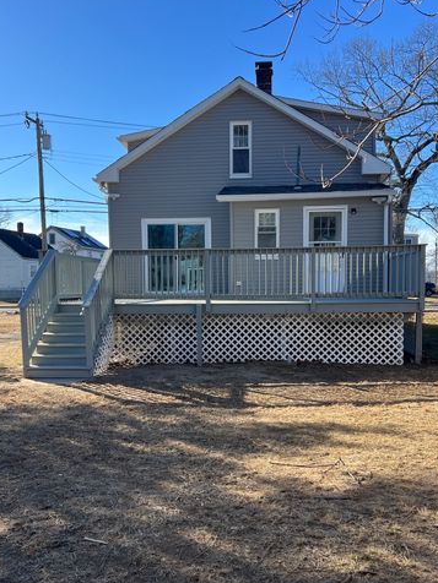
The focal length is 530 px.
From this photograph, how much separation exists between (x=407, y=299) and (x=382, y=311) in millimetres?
563

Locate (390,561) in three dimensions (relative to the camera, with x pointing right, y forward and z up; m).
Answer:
(0.96, 2.86, -1.51)

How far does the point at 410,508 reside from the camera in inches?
139

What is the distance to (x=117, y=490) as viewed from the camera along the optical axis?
3981 millimetres

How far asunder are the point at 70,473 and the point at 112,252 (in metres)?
6.08

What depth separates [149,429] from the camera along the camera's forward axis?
5.71 meters

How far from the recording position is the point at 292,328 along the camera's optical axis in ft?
32.6

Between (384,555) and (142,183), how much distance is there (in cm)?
1185

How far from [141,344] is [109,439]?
193 inches

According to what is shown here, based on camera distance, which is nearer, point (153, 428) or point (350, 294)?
point (153, 428)

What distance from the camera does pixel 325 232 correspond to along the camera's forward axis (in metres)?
12.8

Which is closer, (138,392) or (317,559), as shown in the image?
(317,559)

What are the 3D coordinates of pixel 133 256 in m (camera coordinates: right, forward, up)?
(-1.63, 10.10, 0.66)

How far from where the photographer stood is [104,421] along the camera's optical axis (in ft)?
19.7

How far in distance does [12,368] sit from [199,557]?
7.51 metres

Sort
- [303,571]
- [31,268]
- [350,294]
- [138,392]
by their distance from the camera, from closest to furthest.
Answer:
[303,571] → [138,392] → [350,294] → [31,268]

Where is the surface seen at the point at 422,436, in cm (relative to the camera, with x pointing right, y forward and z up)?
(208, 530, -148)

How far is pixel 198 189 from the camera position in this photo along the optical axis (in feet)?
44.4

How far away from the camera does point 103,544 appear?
10.2 ft

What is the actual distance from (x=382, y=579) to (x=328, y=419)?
3405 mm

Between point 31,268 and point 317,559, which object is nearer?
point 317,559

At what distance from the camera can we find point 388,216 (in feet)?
40.3

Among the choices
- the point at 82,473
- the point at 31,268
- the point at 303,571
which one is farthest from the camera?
the point at 31,268
